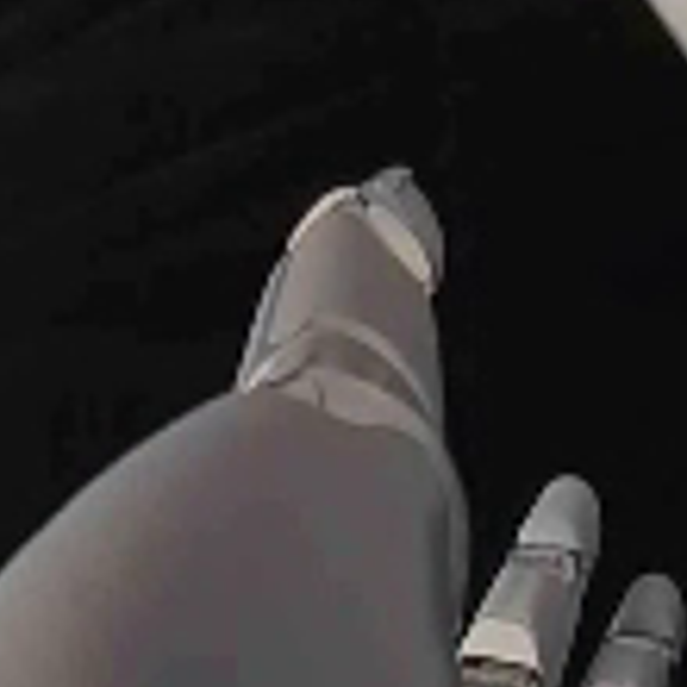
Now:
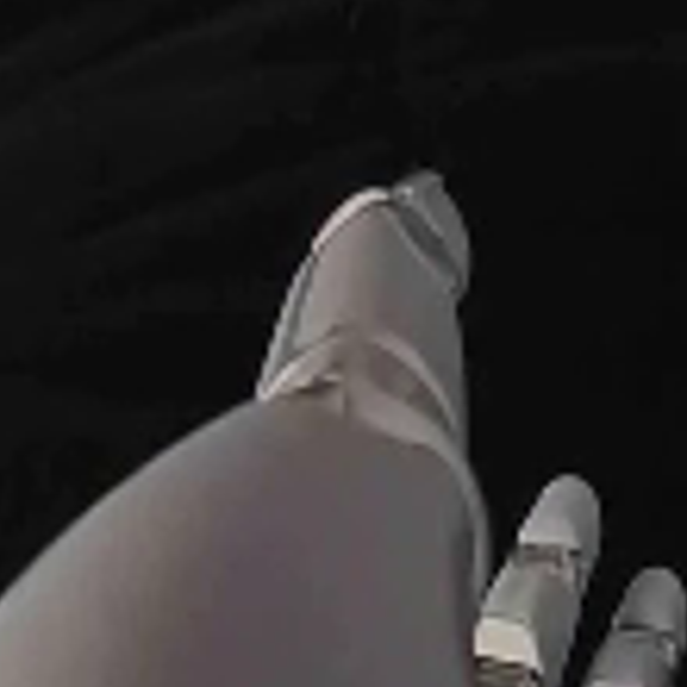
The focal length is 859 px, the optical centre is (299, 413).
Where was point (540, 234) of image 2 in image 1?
[577, 149]
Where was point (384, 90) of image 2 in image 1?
[411, 15]
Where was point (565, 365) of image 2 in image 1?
[608, 279]
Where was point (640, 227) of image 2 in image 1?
[678, 137]
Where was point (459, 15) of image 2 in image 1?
out of view
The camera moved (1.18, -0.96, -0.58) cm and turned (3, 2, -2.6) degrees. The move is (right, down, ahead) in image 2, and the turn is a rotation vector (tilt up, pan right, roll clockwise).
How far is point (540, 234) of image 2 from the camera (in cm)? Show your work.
In image 1: (577, 149)
Lens distortion: too large to triangulate
Estimated depth ≈ 77.1 cm
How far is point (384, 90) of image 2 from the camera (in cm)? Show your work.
In image 1: (411, 15)
Lens distortion: too large to triangulate
Estimated depth ≈ 92.7 cm
